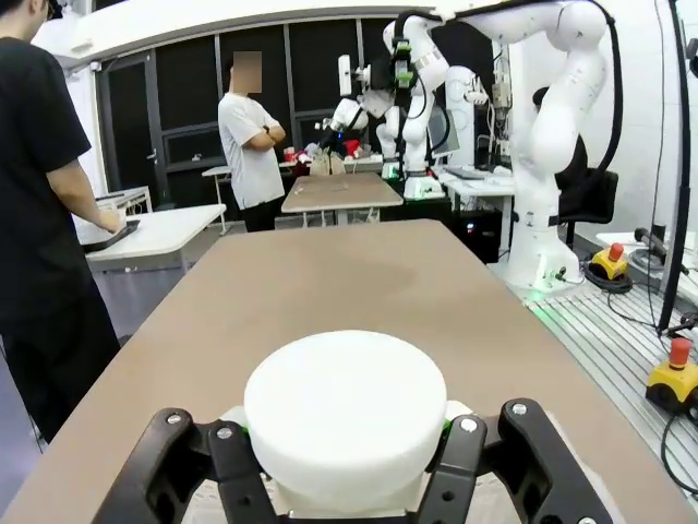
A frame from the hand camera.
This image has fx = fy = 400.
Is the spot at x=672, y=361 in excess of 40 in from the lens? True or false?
False

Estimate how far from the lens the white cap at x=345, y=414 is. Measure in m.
0.089

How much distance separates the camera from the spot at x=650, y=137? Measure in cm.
208.3

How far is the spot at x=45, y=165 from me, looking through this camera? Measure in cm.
69.8

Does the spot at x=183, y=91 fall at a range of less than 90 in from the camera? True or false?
False

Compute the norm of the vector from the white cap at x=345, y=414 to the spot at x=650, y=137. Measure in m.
3.072

